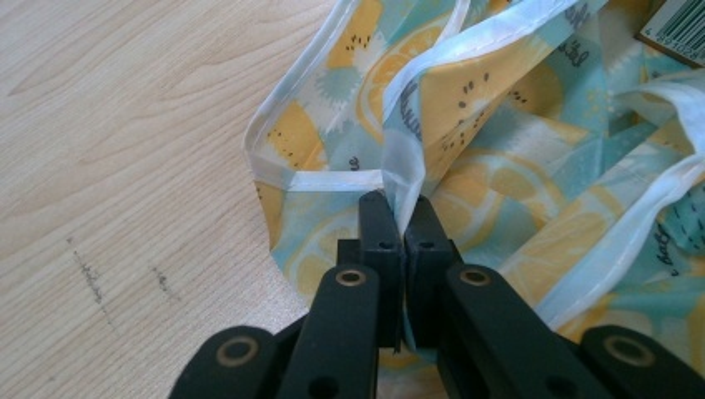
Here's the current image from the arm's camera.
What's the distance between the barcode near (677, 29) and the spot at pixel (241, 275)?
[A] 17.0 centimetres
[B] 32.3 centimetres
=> A
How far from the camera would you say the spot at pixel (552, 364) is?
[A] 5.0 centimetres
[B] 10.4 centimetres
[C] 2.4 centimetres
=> A
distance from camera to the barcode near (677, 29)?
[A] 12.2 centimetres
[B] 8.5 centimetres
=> A
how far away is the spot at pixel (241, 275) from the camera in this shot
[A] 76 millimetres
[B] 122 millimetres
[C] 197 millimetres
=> B
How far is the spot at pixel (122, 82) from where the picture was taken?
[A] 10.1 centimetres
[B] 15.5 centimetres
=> B
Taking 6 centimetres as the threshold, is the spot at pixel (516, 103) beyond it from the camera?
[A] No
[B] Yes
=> B
